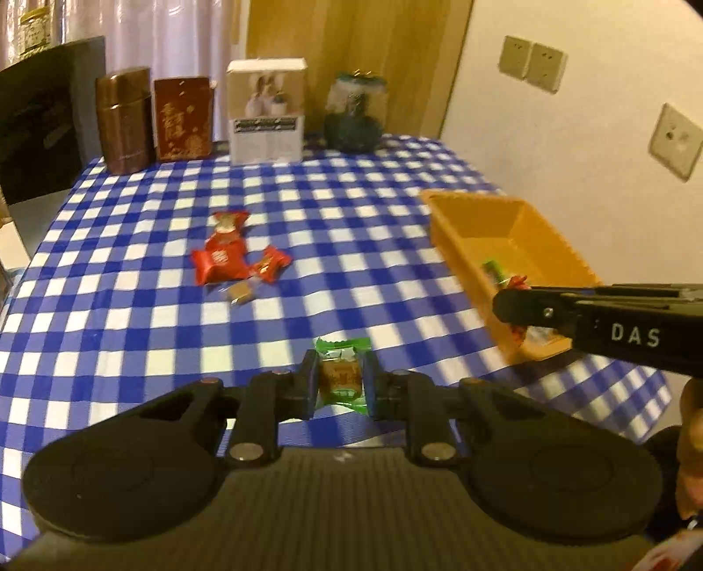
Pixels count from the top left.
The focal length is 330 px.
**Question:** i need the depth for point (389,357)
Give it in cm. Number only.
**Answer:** 30.4

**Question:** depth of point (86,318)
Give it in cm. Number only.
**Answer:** 27.4

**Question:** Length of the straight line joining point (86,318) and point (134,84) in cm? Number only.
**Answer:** 41.0

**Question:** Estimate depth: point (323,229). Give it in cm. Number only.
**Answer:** 44.2

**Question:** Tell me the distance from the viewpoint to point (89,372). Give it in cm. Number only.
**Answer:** 23.3

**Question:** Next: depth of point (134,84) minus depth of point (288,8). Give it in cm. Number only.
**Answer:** -6.6

